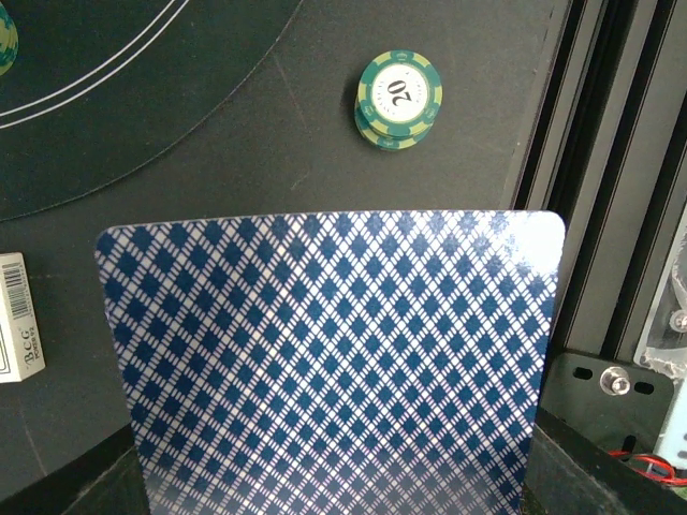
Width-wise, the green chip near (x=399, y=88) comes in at 4.0 cm.
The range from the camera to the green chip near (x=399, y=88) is 19.8 cm.
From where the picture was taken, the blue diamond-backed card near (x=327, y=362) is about 6.5 cm away.
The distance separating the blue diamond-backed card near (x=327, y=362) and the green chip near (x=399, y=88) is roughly 16.7 cm.
